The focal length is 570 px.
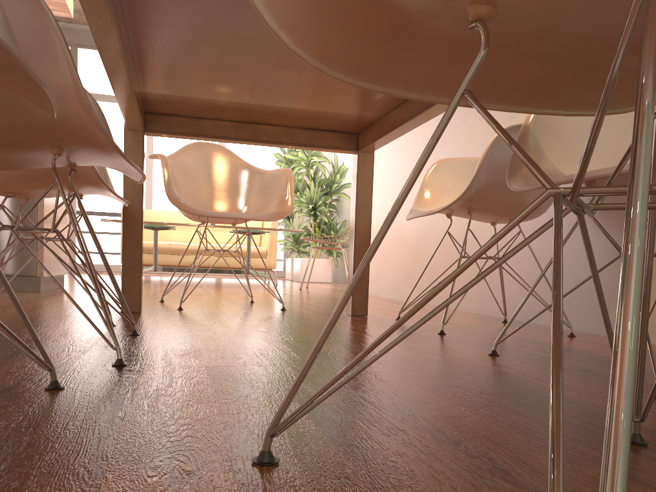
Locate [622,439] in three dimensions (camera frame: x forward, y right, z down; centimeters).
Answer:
(19, 10, 7)

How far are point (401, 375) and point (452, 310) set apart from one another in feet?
6.85

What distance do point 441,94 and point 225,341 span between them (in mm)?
1028

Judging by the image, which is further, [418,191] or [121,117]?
[121,117]

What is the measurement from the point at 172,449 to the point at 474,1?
54cm

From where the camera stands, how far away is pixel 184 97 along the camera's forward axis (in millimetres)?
2055

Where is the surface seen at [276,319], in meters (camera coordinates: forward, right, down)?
(2.21, -0.20, 0.29)

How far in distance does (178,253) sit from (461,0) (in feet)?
20.9

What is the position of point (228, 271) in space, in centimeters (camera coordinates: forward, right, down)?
(587, -102, 26)

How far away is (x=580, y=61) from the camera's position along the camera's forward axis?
24.5 inches

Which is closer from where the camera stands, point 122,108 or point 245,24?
point 245,24

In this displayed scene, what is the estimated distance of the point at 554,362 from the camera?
291 mm

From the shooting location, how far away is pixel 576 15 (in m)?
0.49

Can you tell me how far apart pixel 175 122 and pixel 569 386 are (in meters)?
1.79

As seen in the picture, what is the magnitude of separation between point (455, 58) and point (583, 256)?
5.97 ft

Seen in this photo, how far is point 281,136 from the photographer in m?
2.41

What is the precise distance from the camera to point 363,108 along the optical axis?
6.95 feet

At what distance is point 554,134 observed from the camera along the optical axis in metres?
1.55

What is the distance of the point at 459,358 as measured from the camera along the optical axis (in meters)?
1.38

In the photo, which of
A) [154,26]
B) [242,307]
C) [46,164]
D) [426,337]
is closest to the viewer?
[46,164]

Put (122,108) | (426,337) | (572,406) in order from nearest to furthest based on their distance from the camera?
(572,406) → (426,337) → (122,108)

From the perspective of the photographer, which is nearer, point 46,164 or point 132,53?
point 46,164

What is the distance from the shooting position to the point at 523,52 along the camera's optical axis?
0.60m
